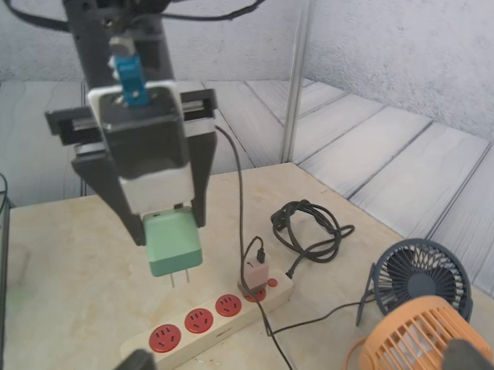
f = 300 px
### The power strip, left of the hand or right of it?
Options: left | right
left

### Should the hand be moved left or right to match up with the pinkish adapter?
Options: right | left
left

### How far forward is the mint-green charger, measured from the fingertips along where the gripper points?
Options: 8 centimeters | 12 centimeters
12 centimeters

### Along the direction of approach, how far does the power strip lie ahead of the tips?
Options: 19 centimeters | 4 centimeters | 9 centimeters | 40 centimeters
19 centimeters

### How far should I advance the hand so its fingertips are level with the pinkish adapter?
Options: 10 centimeters | 26 centimeters | 16 centimeters
26 centimeters

